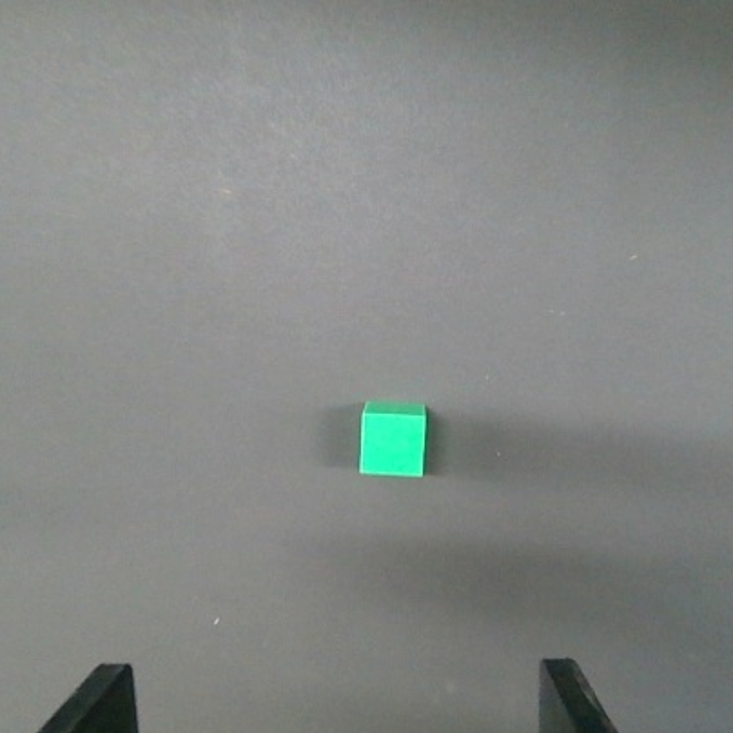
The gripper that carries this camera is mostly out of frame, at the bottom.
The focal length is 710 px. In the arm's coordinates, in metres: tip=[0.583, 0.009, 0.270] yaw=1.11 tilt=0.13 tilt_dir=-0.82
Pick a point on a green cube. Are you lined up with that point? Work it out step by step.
Green cube: at (392, 434)
Going straight down, the gripper lands at: (384, 467)
Error right in the picture ≈ 0.004 m
Error up in the picture ≈ 0.019 m
Picture right, in the arm's axes = (cos(yaw), sin(yaw)) = (cos(1.11), sin(1.11)) = (0.445, 0.896)
Picture up, in the arm's axes = (-sin(yaw), cos(yaw)) = (-0.896, 0.445)
Move = error right · picture right + error up · picture up = 0.004 · (0.445, 0.896) + 0.019 · (-0.896, 0.445) = (-0.015, 0.012) m
Goal = tip + move = (0.583, 0.009) + (-0.015, 0.012) = (0.568, 0.021) m
Length of the move = √((-0.015)² + 0.012²) = 0.019 m
Lined up (within 0.02 m)? 0.019 < 0.02, so yes
